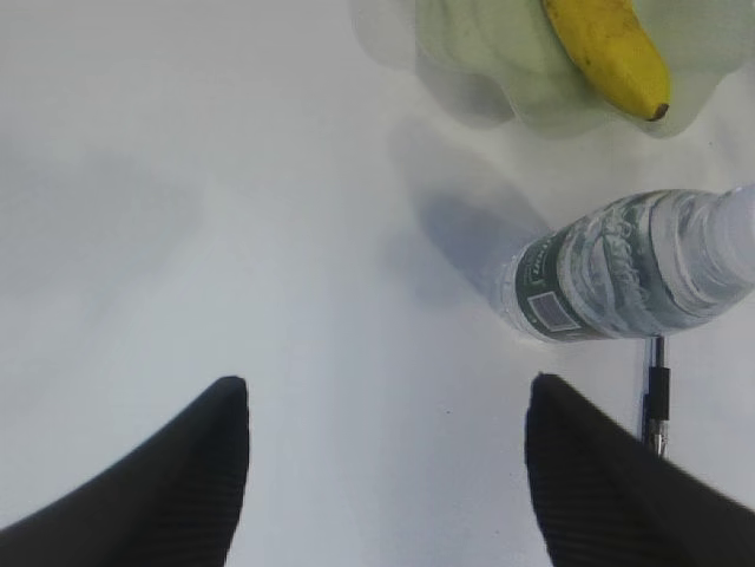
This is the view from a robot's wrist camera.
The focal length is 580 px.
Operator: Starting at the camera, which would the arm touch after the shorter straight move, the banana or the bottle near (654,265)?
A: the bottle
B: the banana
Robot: A
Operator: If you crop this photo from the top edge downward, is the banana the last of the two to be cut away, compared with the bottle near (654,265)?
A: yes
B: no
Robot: B
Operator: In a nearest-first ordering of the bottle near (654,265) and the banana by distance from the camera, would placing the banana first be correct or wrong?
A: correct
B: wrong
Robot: B
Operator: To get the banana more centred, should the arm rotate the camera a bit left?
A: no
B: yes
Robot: A
